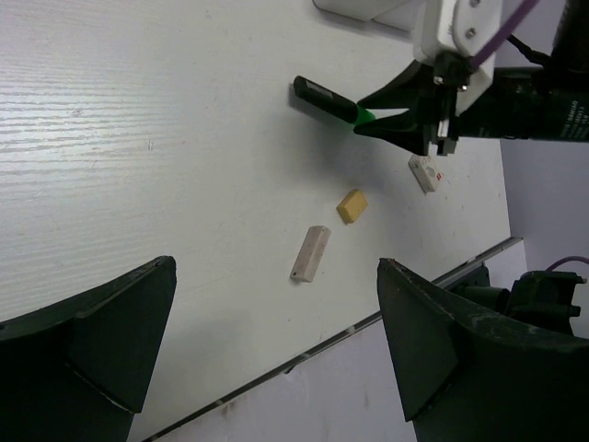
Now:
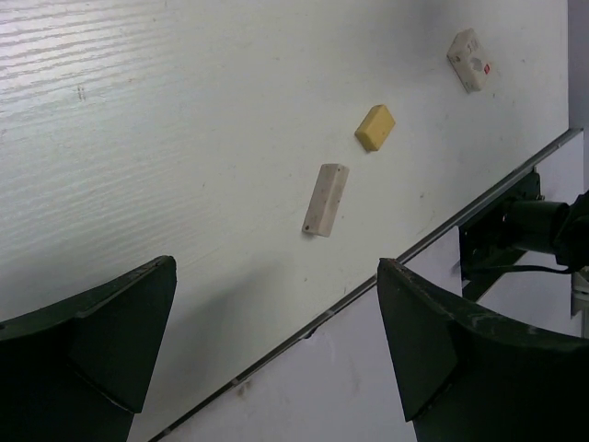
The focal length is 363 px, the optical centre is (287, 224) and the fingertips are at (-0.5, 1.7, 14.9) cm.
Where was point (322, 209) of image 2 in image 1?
[308, 259]
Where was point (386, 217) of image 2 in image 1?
[359, 279]
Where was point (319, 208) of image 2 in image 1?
[306, 258]
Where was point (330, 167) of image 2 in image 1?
[316, 228]
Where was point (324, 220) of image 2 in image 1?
[309, 267]
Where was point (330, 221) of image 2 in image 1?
[314, 269]
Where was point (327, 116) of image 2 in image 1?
[316, 191]
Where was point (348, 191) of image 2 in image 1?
[329, 250]
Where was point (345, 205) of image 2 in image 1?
[326, 262]
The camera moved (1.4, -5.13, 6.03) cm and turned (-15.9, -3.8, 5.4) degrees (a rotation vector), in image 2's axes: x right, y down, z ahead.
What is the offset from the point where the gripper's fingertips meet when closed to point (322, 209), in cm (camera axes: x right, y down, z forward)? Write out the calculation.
Match in image 1: (308, 259)
Lens distortion: small
With the camera's turn undone = (308, 259) rotated by (15.9, 3.8, -5.4) degrees = (331, 154)
Disparity in y = 154 - 209 = -55 px
Pixels from centre = 154 - 224 = -70 px
Depth = (focal length * move down - pixels from centre * move ahead) / disparity = (363 * (-5.13) - (-70) * 6.03) / (-55) = (-1862.19 - (-422.1)) / (-55) = -1440.09 / (-55) = 26.2 cm
Right of the camera = (x - centre x) * depth / focal length = (322 - 287) * 26.2 / 363 = 2.5 cm
Down from the camera = (y - centre y) * depth / focal length = (209 - 224) * 26.2 / 363 = -1.1 cm
Offset = (right, down, depth) - fingertips = (2.5, -1.1, 26.2) - (-0.5, 1.7, 14.9) = (3.0, -2.8, 11.3) cm
Between the fingers? no
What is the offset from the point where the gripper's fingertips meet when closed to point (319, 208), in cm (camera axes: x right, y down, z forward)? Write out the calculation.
Match in image 1: (306, 258)
Lens distortion: small
With the camera's turn undone = (306, 258) rotated by (15.9, 3.8, -5.4) degrees = (329, 153)
Disparity in y = 153 - 208 = -55 px
Pixels from centre = 153 - 224 = -71 px
Depth = (focal length * move down - pixels from centre * move ahead) / disparity = (363 * (-5.13) - (-71) * 6.03) / (-55) = (-1862.19 - (-428.13)) / (-55) = -1434.06 / (-55) = 26.1 cm
Right of the camera = (x - centre x) * depth / focal length = (319 - 287) * 26.1 / 363 = 2.3 cm
Down from the camera = (y - centre y) * depth / focal length = (208 - 224) * 26.1 / 363 = -1.2 cm
Offset = (right, down, depth) - fingertips = (2.3, -1.2, 26.1) - (-0.5, 1.7, 14.9) = (2.8, -2.9, 11.2) cm
Between the fingers? no
